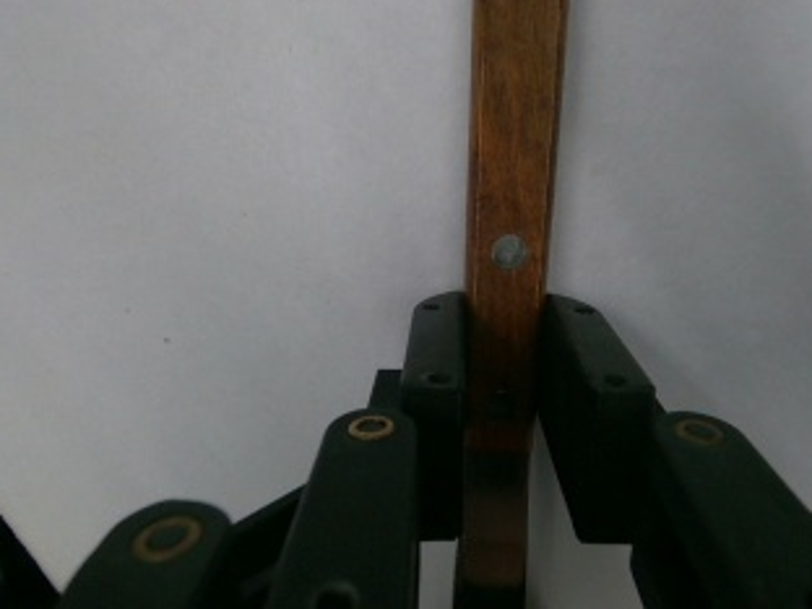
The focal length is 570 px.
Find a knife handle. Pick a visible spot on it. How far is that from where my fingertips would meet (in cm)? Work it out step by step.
Where the fingertips would meet: at (489, 340), depth ≈ 11.2 cm
Knife handle: at (519, 180), depth ≈ 8.1 cm
Ahead = object depth - fingertip depth = 8.1 - 11.2 = -3.1 cm
Right of the fingertips ≈ 0.2 cm
Down from the fingertips ≈ -2.5 cm
Distance = √(ahead² + right² + down²) = √((-3.1)² + 0.2² + (-2.5)²) = 4.0 cm
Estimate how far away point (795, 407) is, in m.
0.106
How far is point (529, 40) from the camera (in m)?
0.078
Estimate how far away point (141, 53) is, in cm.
10.1
